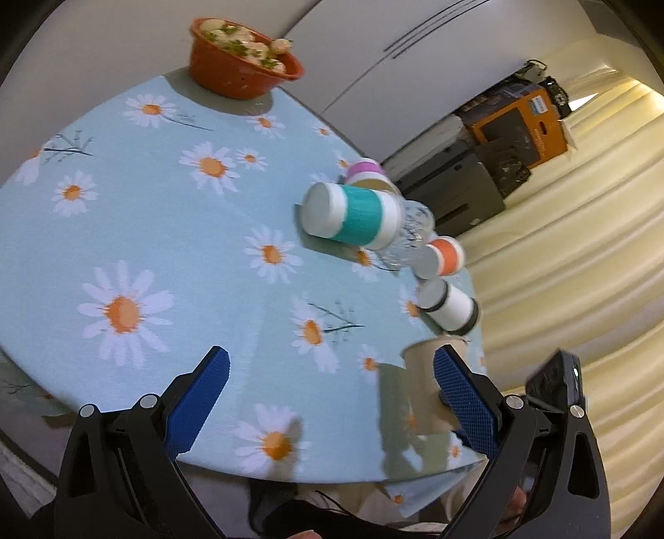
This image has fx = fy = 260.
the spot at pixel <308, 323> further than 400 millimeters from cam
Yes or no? No
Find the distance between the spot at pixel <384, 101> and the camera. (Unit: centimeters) 121.2 centimeters
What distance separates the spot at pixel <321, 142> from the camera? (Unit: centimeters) 37.3 centimeters
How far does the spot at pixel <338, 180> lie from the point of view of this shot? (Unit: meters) 0.355 meters
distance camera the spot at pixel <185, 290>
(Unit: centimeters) 15.3 centimeters
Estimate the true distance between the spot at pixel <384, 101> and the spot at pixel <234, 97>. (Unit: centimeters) 130.6 centimeters
